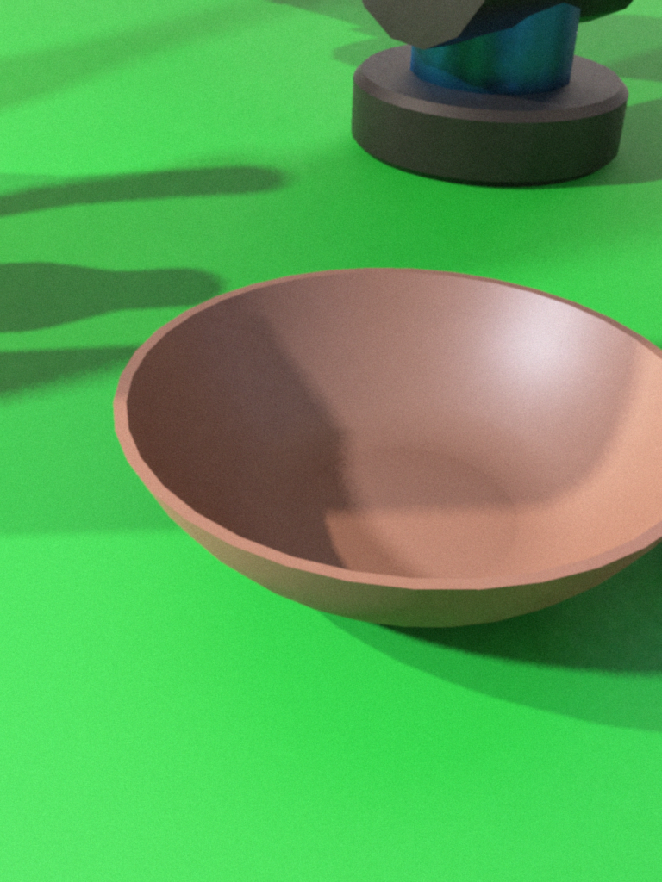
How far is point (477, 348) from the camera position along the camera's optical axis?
1.027 feet

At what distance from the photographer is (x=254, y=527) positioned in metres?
0.270

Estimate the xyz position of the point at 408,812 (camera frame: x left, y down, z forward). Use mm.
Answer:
(-15, 72, 206)

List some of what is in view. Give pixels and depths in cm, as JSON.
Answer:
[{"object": "bowl", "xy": [402, 442], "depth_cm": 30.5}]

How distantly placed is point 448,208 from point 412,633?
0.875ft

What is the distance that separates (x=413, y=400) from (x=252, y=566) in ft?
0.375

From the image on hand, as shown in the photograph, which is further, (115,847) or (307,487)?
(307,487)

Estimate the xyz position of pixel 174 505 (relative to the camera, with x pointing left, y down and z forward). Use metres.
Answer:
(0.032, 0.013, 0.218)

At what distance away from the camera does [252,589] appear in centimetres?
25.8

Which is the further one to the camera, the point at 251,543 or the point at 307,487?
the point at 307,487

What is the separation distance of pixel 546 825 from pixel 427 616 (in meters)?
0.045

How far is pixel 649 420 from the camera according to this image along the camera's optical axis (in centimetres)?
27.2

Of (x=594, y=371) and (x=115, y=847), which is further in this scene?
(x=594, y=371)

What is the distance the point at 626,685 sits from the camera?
0.236 meters

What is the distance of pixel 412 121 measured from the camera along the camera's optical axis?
0.484 metres

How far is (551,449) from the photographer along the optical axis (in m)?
0.293

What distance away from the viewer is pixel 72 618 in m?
0.248

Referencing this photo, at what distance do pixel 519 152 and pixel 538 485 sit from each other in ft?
0.781
